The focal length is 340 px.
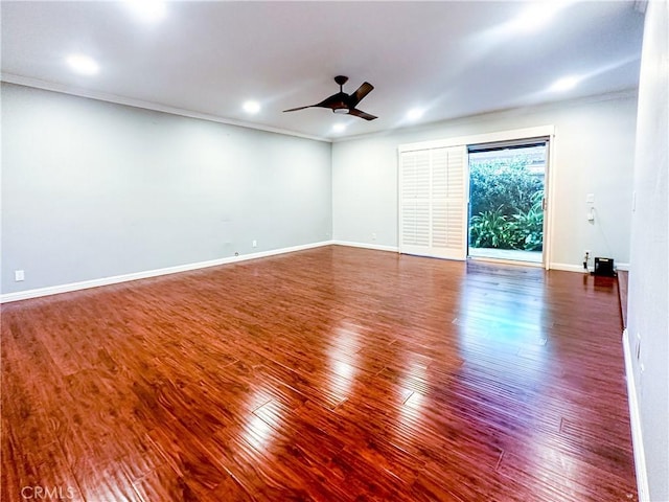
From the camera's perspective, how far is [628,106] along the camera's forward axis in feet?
15.4

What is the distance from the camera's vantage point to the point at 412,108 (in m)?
5.45

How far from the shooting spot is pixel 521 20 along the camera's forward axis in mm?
2820

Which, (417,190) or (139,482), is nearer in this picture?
(139,482)

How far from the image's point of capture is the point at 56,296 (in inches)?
171

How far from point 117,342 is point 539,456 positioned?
313 centimetres

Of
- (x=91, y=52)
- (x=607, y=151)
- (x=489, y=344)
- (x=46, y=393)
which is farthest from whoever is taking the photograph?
(x=607, y=151)

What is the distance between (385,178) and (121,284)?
5356 millimetres

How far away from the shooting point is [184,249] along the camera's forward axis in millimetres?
5793

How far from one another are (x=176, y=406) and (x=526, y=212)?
7.66 metres

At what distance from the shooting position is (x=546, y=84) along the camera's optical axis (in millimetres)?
4391

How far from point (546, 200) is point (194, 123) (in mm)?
5959

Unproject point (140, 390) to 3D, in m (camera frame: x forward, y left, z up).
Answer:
(2.19, 1.25, -0.90)

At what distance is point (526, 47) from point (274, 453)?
13.2 feet

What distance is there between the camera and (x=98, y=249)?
15.7ft

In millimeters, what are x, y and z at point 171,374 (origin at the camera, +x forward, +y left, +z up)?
(2371, 1140, -868)

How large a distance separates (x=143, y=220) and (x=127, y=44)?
2713 millimetres

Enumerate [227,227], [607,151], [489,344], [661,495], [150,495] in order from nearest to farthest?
[661,495]
[150,495]
[489,344]
[607,151]
[227,227]

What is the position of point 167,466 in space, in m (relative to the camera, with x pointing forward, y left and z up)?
(1.55, 0.76, -0.99)

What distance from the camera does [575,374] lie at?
7.47 feet

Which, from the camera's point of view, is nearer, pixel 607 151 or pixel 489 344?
pixel 489 344

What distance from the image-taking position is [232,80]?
4156 millimetres

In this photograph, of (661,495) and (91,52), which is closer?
(661,495)
